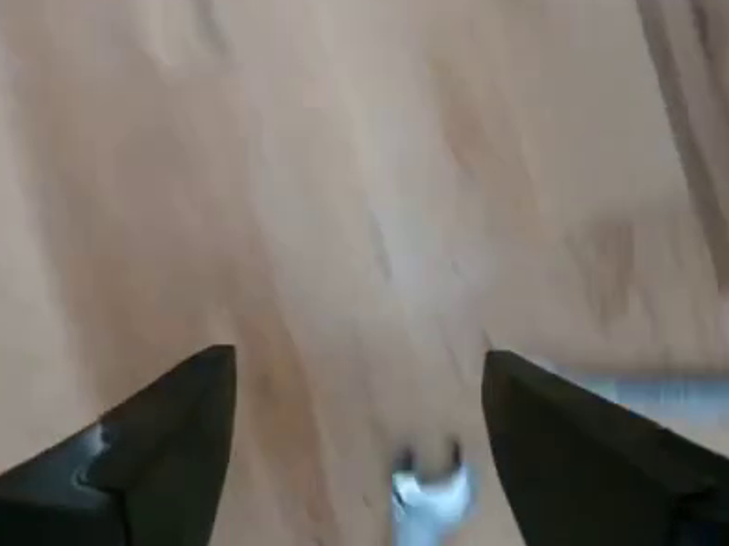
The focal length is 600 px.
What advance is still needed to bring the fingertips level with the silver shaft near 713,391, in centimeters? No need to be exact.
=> Along the gripper's pointing direction, the silver shaft near 713,391 lies ahead of the fingertips by 4 cm.
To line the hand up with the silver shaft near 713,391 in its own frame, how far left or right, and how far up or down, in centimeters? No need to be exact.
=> To center the silver shaft near 713,391 on the tool axis, the gripper moves 10 cm to the right and 3 cm down.
